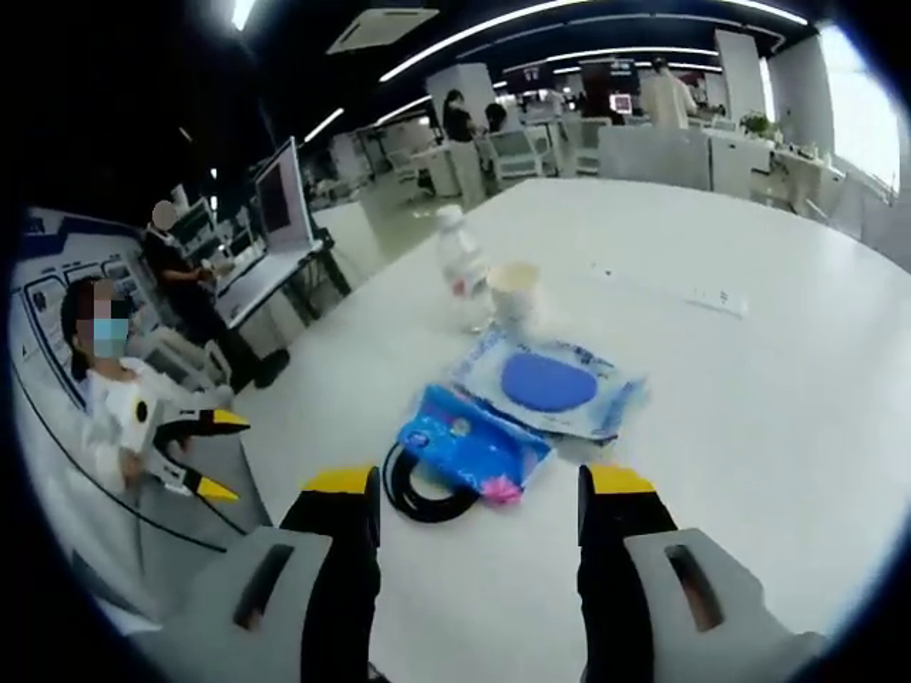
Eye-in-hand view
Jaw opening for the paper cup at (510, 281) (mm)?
56
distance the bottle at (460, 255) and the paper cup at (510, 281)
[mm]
68
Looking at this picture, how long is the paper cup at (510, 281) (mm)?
84
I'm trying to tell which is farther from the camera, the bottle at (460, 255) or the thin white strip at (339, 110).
thin white strip
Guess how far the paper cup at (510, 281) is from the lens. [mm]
362
